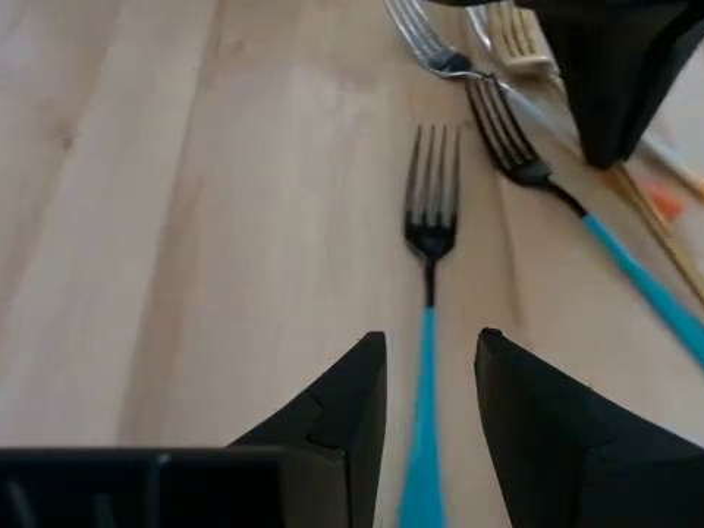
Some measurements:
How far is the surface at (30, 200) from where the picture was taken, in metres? Approx. 0.199 m
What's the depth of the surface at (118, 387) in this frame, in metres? Approx. 0.162 m
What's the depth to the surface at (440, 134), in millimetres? Approx. 221 mm
